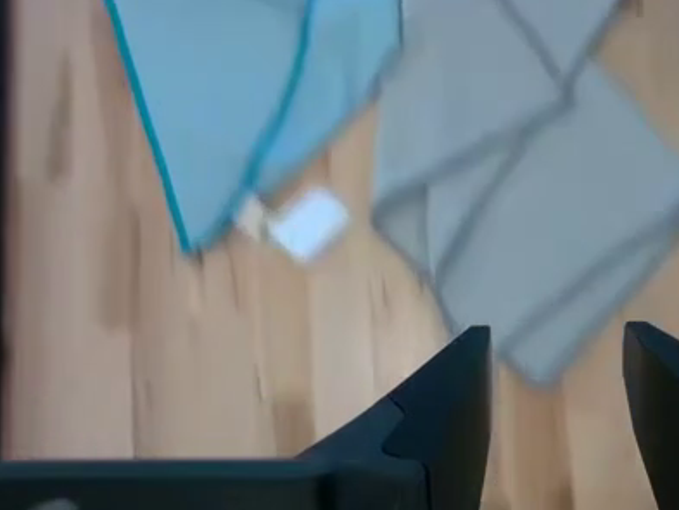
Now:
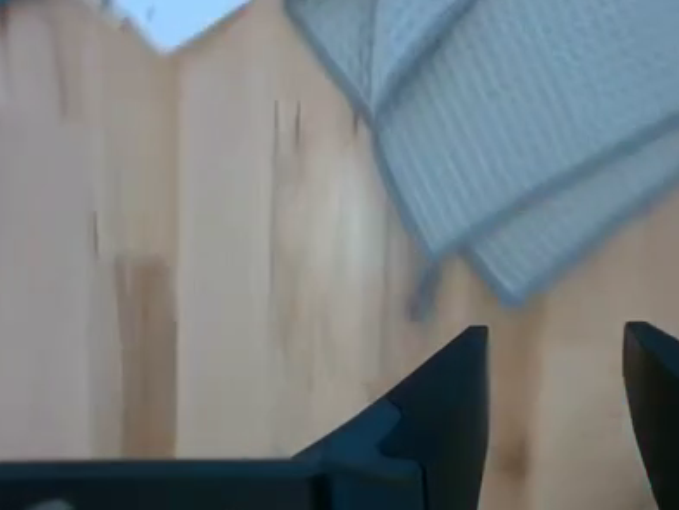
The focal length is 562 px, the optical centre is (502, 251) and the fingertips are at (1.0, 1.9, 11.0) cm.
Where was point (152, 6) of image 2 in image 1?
[292, 237]
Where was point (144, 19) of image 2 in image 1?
[287, 245]
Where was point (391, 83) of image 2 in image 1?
[442, 253]
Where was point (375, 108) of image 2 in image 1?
[434, 270]
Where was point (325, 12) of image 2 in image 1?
[397, 223]
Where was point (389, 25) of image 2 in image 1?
[435, 223]
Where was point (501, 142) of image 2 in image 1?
[516, 280]
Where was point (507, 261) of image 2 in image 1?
[532, 358]
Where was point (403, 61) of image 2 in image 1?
[448, 237]
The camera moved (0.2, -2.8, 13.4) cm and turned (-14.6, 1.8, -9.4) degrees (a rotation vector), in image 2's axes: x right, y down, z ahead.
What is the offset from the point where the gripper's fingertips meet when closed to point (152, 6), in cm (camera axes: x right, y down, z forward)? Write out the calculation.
Same point in image 1: (292, 237)
Lens distortion: small
With the camera's turn undone = (292, 237) rotated by (14.6, -1.8, 9.4) degrees = (278, 50)
Shift in x = 278 − 152 = 126 px
Pixels from centre = 278 − 502 = -224 px
Depth = (focal length × move right − pixels from centre × move ahead) / shift = (562 × 0.2 − (-224) × 13.4) / 126 = (112.4 − (-3001.6)) / 126 = 3114 / 126 = 24.7 cm
Right of the camera ≈ -15.6 cm
Down from the camera ≈ -10.9 cm
From the fingertips = (right, down, depth) − fingertips = (-15.6, -10.9, 24.7) − (1.0, 1.9, 11.0) = (-16.6, -12.8, 13.7) cm
Would closing now pinch that exact spot? no
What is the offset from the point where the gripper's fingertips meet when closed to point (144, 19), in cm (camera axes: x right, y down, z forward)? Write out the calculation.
Same point in image 1: (287, 245)
Lens distortion: small
With the camera's turn undone = (287, 245) rotated by (14.6, -1.8, 9.4) degrees = (273, 58)
Shift in x = 273 − 144 = 129 px
Pixels from centre = 273 − 502 = -229 px
Depth = (focal length × move right − pixels from centre × move ahead) / shift = (562 × 0.2 − (-229) × 13.4) / 129 = (112.4 − (-3068.6)) / 129 = 3181 / 129 = 24.7 cm
Right of the camera ≈ -16.0 cm
Down from the camera ≈ -10.3 cm
From the fingertips = (right, down, depth) − fingertips = (-16.0, -10.3, 24.7) − (1.0, 1.9, 11.0) = (-17.0, -12.2, 13.7) cm
Would closing now pinch that exact spot? no
